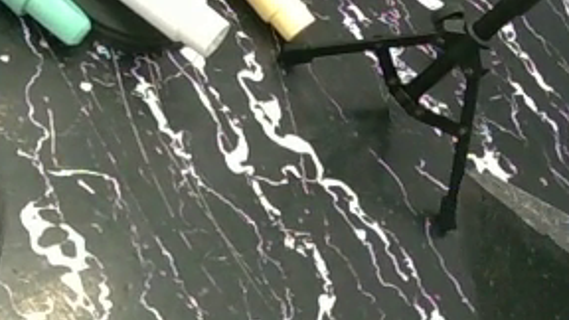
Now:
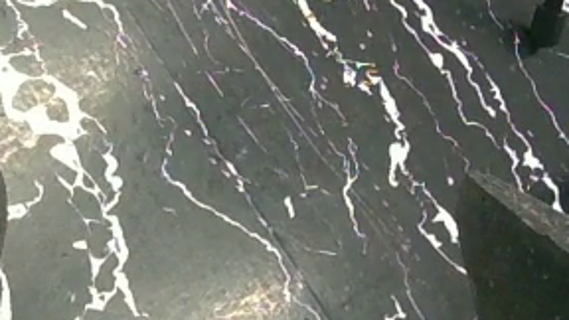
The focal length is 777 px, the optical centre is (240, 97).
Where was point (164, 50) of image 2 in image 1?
[150, 212]
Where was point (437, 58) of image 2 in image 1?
[361, 233]
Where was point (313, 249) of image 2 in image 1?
out of view
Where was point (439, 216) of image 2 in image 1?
out of view
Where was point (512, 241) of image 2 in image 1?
on the gripper
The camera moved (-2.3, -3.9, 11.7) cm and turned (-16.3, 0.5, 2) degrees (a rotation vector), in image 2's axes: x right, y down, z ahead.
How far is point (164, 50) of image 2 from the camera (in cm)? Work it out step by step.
Same point in image 1: (150, 212)
Lens distortion: small
Corrected for the turn = (150, 212) rotated by (16.3, -0.5, -2) degrees = (143, -7)
Disparity in y = -7 - 50 = -57 px
Pixels from centre = -7 - 97 = -104 px
Depth = (focal length * move down - pixels from centre * move ahead) / disparity = (777 * (-3.9) - (-104) * 11.7) / (-57) = (-3030.3 - (-1216.8)) / (-57) = -1813.5 / (-57) = 31.8 cm
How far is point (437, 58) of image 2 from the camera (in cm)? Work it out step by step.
Same point in image 1: (361, 233)
Lens distortion: small
Corrected for the turn = (361, 233) rotated by (16.3, -0.5, -2) degrees = (354, 6)
Disparity in x = 354 - 437 = -83 px
Pixels from centre = 354 - 240 = 114 px
Depth = (focal length * move right - pixels from centre * move ahead) / disparity = (777 * (-2.3) - 114 * 11.7) / (-83) = (-1787.1 - 1333.8) / (-83) = -3120.9 / (-83) = 37.6 cm
